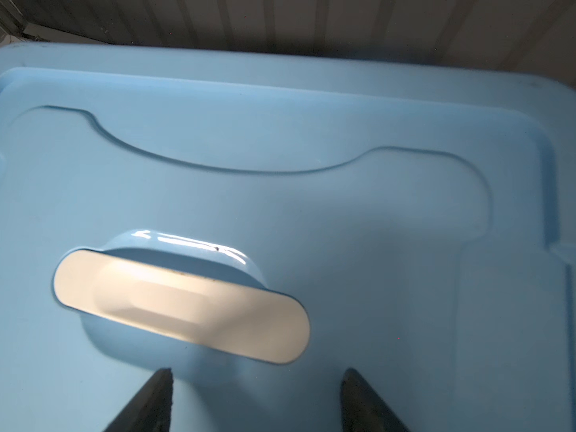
Tell me the distance from the viewpoint to the handle. Report lengths in inches. Digits only. -> 4.3
How long is the handle physically? Report lengths in inches. Digits only. -> 4.5
